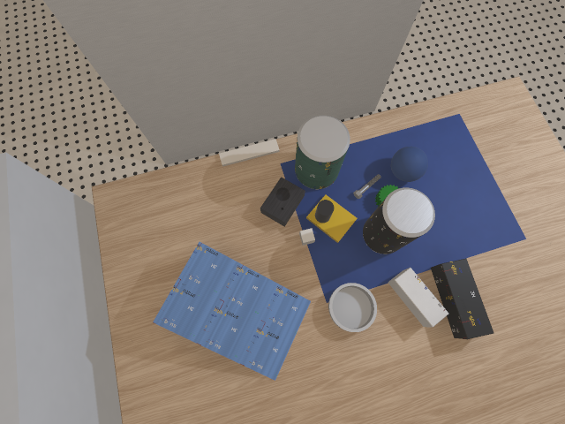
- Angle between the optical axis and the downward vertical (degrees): 18°
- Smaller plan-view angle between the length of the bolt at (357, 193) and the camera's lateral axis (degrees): 41°
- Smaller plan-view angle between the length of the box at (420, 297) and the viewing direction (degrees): 36°
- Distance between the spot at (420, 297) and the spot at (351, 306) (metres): 0.10 meters
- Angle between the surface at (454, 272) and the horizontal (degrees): 0°
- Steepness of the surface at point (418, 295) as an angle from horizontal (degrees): 0°
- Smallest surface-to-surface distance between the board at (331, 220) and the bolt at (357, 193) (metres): 0.03 meters
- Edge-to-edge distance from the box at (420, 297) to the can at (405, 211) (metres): 0.03 meters
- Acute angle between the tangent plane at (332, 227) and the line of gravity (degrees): 90°
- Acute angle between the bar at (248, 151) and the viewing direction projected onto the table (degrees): 74°
